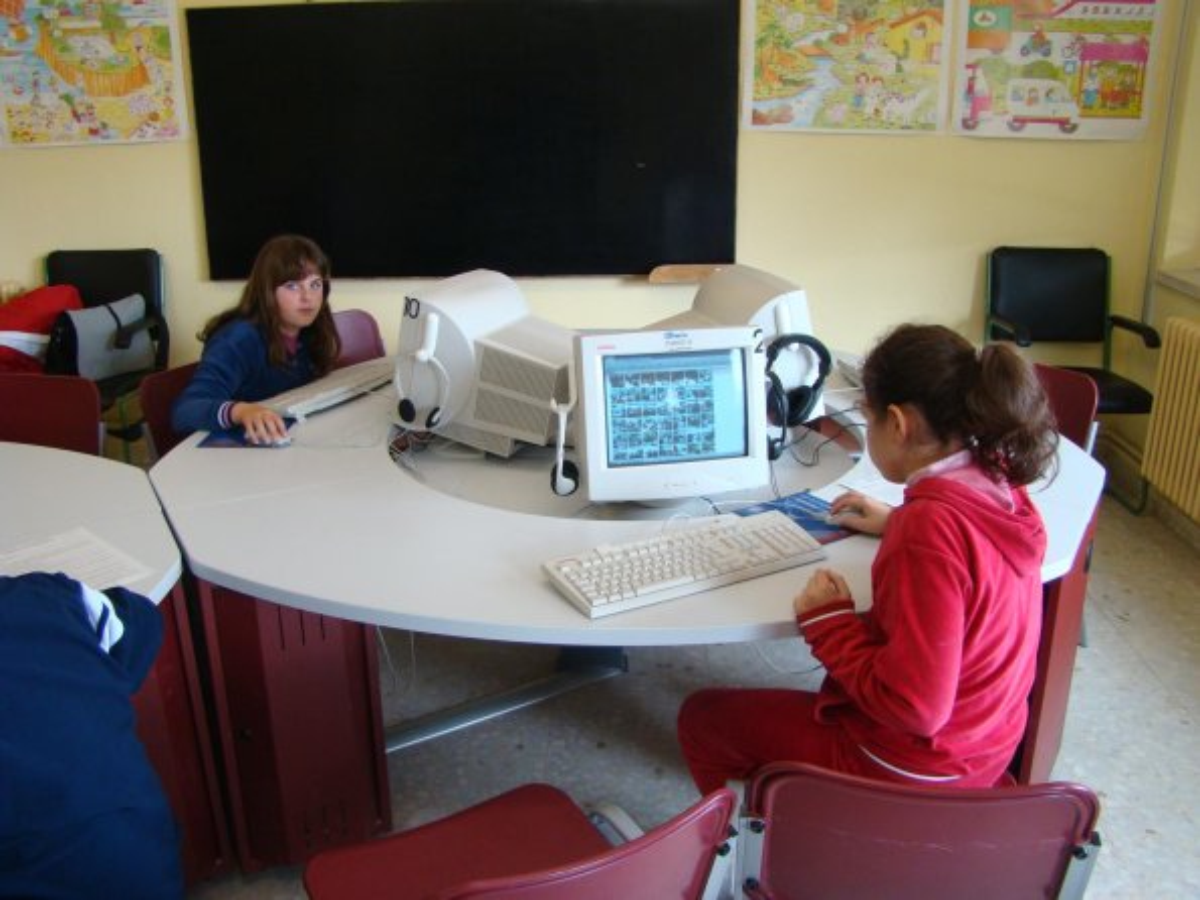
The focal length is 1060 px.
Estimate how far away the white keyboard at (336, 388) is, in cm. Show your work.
Opposite edges: (277, 411), (393, 363)
Real span ≈ 30.0 cm
Span in the image = sqrt((393 - 277)^2 + (411 - 363)^2) = 126 px
Distance from the camera = focal length * real span / span in the image = 1060 * 30.0 / 126 = 252.4 cm
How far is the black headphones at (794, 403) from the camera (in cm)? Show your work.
Opposite edges: (778, 334), (778, 456)
Real span ≈ 24.4 cm
Span in the image = 456 - 334 = 122 px
Distance from the camera = focal length * real span / span in the image = 1060 * 24.4 / 122 = 212.0 cm
